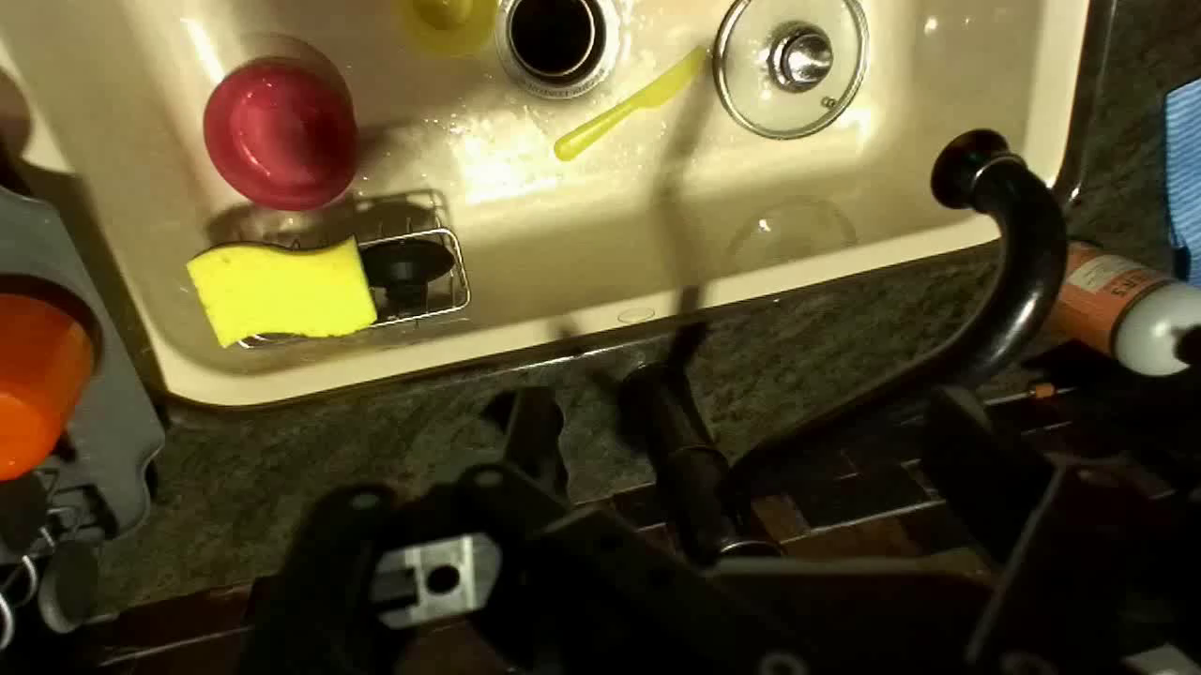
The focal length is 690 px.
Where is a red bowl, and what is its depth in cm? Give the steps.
Location: (279, 131)
Endpoints: (224, 180), (346, 88)
Size in pixels = √((346 − 224)² + (180 − 88)²) = 153 px
True size ≈ 13.0 cm
Depth = focal length × true size ÷ size in pixels = 690 × 13.0 ÷ 153 = 58.6 cm
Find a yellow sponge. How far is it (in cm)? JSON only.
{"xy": [286, 291], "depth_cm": 51.3}
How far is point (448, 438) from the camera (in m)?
0.531
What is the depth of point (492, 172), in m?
0.667
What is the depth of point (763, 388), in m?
0.566
